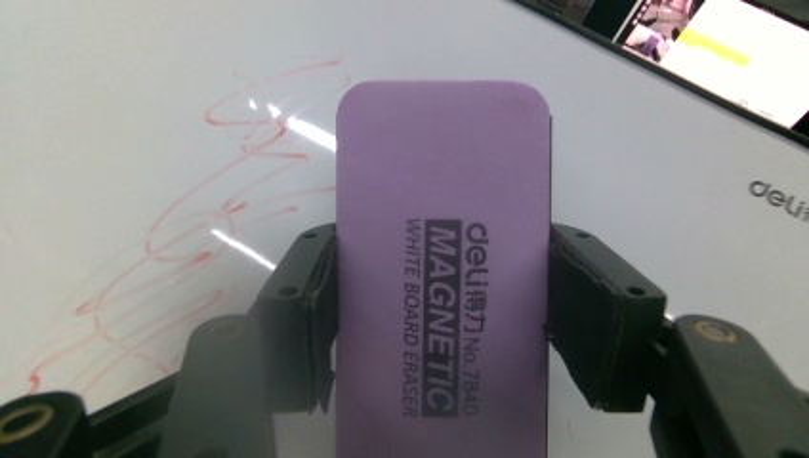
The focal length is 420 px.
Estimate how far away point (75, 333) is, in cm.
13.9
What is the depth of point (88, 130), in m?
0.15
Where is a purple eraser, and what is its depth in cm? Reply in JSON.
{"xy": [445, 140], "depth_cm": 8.7}
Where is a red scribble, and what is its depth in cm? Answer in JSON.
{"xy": [130, 325], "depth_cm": 13.9}
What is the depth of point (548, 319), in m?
0.09
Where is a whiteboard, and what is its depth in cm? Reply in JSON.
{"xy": [170, 100], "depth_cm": 15.3}
